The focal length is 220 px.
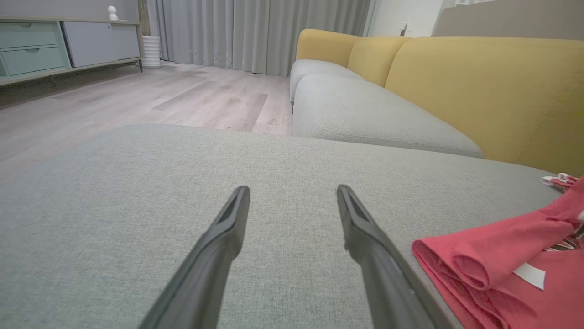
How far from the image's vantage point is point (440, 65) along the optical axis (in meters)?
0.998

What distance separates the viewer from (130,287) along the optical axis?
158mm

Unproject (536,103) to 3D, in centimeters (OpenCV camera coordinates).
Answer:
(67.7, -19.7, 57.6)

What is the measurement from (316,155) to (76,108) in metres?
1.811

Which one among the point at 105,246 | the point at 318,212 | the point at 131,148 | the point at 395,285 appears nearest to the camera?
the point at 395,285

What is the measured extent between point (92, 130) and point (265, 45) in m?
2.879

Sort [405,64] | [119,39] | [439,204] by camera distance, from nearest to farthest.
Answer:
[439,204], [405,64], [119,39]

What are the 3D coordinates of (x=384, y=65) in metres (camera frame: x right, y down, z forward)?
(0.674, -0.795, 1.594)

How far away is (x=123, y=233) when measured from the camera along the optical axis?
194 millimetres

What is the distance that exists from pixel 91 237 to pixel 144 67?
343.9cm

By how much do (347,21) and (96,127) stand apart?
11.320 feet

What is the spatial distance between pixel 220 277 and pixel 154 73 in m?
3.240

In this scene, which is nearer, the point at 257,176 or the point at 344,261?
the point at 344,261

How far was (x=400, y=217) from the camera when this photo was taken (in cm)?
25.0

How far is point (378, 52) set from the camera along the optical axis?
1.735m

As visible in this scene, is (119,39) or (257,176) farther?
(119,39)

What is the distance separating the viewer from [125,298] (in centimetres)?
15.2

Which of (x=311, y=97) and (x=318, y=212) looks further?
(x=311, y=97)

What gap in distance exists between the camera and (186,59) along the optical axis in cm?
347.2

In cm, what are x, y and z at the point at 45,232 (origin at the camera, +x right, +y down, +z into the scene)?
(-21.9, 5.1, 18.6)

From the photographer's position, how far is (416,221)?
9.69 inches

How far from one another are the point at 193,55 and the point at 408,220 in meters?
4.098

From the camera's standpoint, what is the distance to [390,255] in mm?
68
